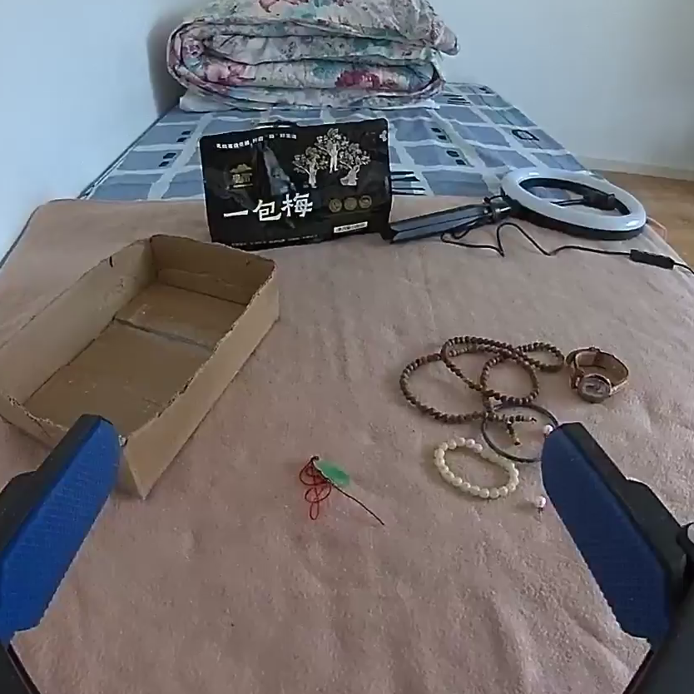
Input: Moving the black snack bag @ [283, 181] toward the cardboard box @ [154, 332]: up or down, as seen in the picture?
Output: Down
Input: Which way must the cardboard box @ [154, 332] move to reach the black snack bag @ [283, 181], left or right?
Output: Right
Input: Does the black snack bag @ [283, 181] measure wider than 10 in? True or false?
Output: False
